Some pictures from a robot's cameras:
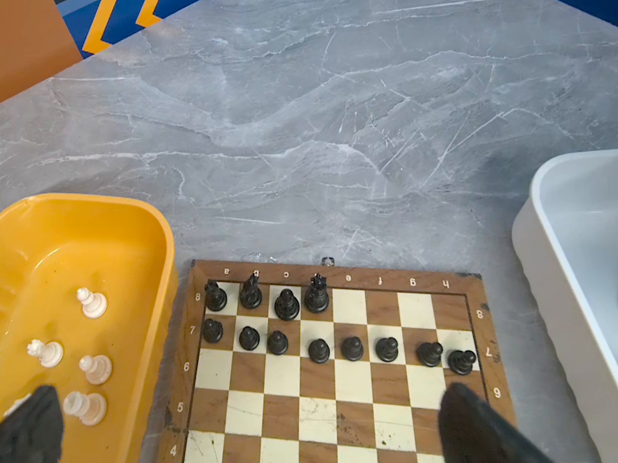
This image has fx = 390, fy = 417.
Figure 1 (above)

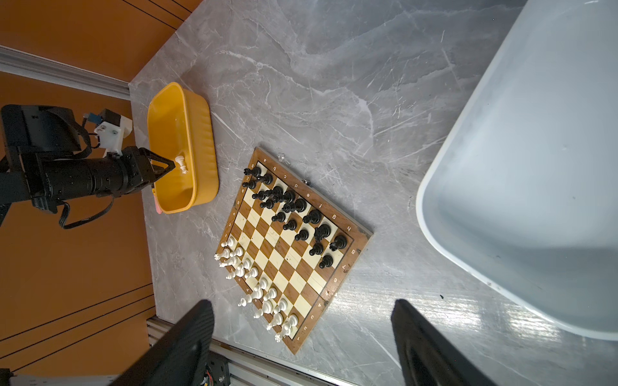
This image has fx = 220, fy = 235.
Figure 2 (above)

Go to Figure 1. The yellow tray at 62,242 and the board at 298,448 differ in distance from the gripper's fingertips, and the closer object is the board.
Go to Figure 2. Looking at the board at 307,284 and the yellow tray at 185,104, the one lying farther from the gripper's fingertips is the yellow tray.
